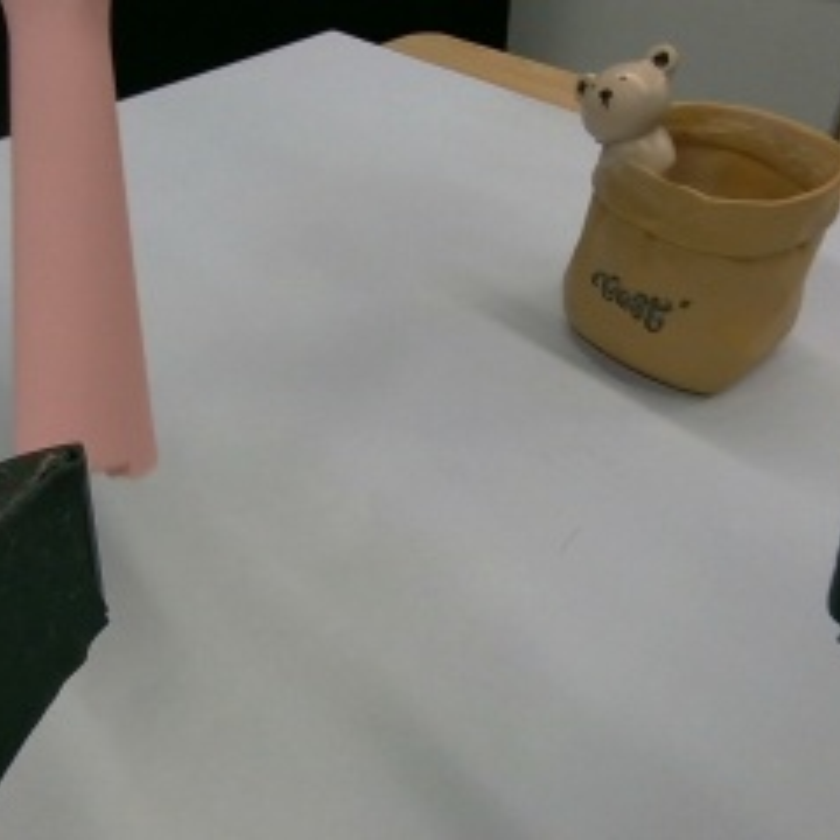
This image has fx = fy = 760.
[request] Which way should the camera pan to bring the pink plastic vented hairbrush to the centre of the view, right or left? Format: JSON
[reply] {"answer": "left"}
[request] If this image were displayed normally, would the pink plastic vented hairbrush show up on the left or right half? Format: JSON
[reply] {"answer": "left"}
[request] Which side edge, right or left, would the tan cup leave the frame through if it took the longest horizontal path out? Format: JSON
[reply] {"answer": "left"}
